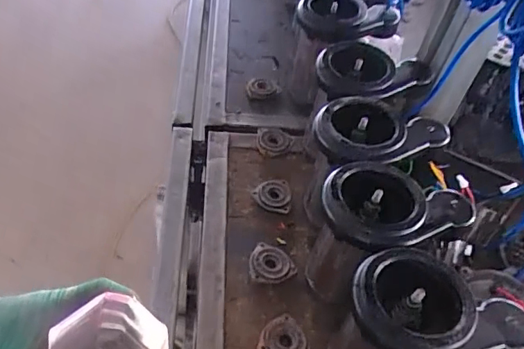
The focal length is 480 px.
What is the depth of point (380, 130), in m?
0.63
